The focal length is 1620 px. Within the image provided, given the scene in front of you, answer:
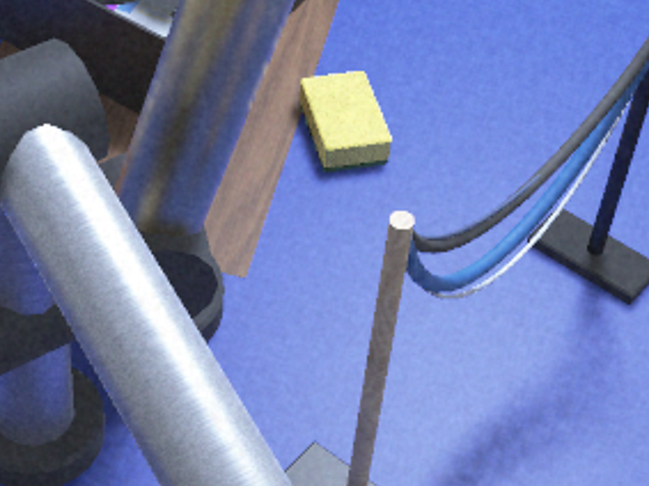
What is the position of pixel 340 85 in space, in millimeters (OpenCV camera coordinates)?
(16, -161, 1666)

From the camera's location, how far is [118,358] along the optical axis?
99.8cm

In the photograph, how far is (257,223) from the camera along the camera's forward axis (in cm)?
158.0

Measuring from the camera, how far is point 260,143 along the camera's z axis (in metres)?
1.653

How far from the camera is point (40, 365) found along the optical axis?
1.270 m

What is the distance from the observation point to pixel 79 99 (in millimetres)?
1071

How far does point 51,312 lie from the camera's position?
122.5cm

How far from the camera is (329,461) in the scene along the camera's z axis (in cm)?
138.6

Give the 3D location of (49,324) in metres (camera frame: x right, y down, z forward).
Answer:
(-0.210, 0.062, 1.227)

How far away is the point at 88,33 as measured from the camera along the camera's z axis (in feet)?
5.350

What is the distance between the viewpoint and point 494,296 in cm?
154.2
